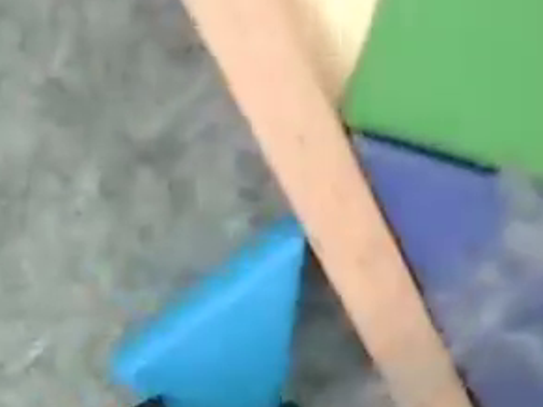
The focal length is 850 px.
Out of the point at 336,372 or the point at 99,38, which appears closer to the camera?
the point at 99,38

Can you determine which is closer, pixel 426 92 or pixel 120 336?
pixel 426 92

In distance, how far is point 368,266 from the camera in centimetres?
10.9

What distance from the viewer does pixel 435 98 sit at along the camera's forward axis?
100mm

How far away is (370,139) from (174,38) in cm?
2.7

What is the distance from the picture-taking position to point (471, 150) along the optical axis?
0.102 m

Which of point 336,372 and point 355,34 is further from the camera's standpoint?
point 336,372

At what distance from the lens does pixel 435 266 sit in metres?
0.110

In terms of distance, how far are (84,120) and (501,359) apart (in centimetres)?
6.4

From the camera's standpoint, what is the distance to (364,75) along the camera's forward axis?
0.324ft

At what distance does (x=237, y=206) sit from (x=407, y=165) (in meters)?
0.024

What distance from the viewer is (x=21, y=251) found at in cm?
11.8

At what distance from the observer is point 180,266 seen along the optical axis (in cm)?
11.9

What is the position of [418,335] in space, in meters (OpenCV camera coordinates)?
(0.020, 0.018, 0.114)

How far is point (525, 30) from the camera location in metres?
0.097

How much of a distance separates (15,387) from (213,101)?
0.185 feet

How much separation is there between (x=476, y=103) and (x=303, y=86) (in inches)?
0.79

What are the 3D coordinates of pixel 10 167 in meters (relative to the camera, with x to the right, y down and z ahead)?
(-0.035, -0.005, 0.112)

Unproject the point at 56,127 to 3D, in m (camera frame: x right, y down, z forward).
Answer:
(-0.028, -0.010, 0.110)

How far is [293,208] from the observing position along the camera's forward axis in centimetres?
10.5

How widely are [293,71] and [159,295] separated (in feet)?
0.136
